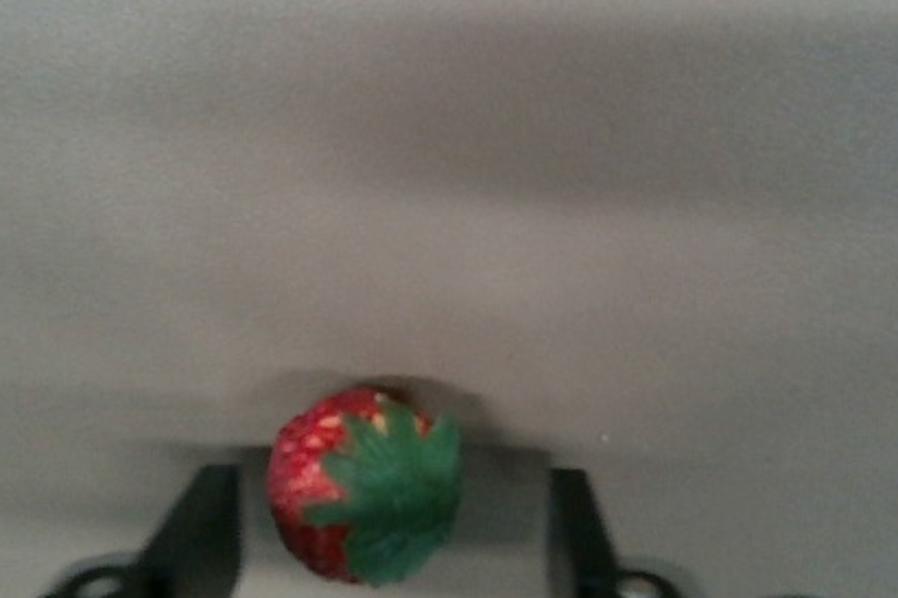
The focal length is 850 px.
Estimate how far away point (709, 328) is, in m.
0.148
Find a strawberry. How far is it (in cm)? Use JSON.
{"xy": [365, 470], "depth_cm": 13.0}
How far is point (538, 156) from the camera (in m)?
0.140
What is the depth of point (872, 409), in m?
0.152
